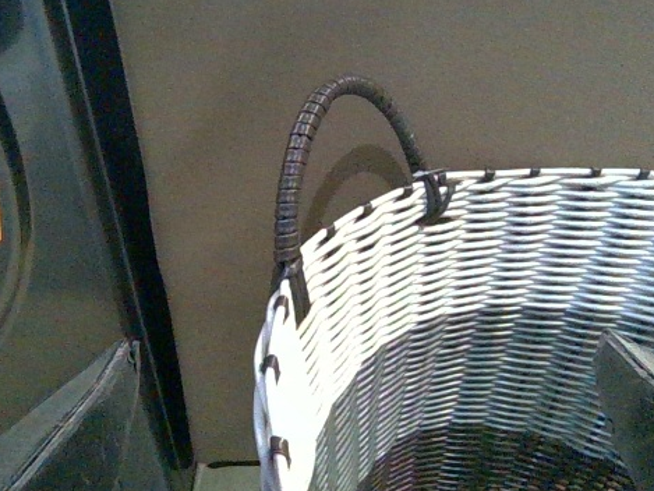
<question>Going by depth from the camera, is the spot at 279,488 the nearer one relative to the spot at 62,96? Write 1 for yes and 0 for no.</question>
<answer>1</answer>
<question>Going by depth from the camera, is the spot at 456,290 the nearer one relative to the spot at 177,463? Write 1 for yes and 0 for no.</question>
<answer>1</answer>
<question>Going by depth from the camera, is the spot at 223,129 the nearer one relative to the spot at 650,401? Write 1 for yes and 0 for no.</question>
<answer>0</answer>
<question>Tell me the distance between the camera and the spot at 10,310. Answer in centimeters.</question>
<answer>43.6</answer>
<question>Using depth, how far is the spot at 650,401 from the spot at 223,129? Answer in centimeters.</question>
<answer>33.7</answer>
<question>What's the spatial distance between the spot at 456,290 and the spot at 279,488? Answer in centimeters.</question>
<answer>27.2</answer>
